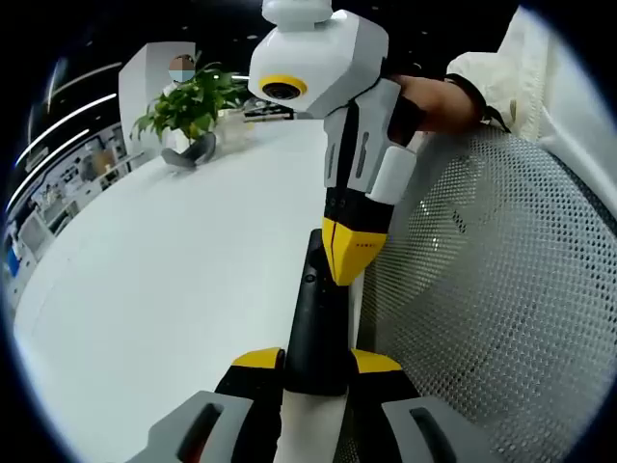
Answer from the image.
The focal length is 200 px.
Can you estimate how far the surface at (148, 306) is from the remote control at (318, 313), in cm? Number only. Answer: 17.3
What's the camera depth reading for the potted plant at (193, 96), in cm? Number only. Answer: 36.8
Is the distance from the camera to the remote control at (318, 313) greater than the distance to the surface at (421, 238)? (yes/no) Answer: No
Depth comparison between the surface at (148, 306) and the surface at (464, 260): which is farther? Answer: surface at (148, 306)
